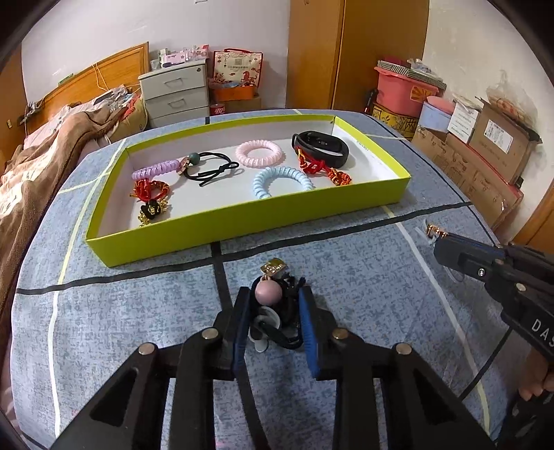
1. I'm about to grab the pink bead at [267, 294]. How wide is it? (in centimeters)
Close to 1.5 centimeters.
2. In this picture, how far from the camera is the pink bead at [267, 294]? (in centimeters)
10.8 centimeters.
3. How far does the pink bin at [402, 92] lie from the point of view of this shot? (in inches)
The depth is 26.2 inches.
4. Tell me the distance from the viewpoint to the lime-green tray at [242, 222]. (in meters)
Around 0.140 meters.
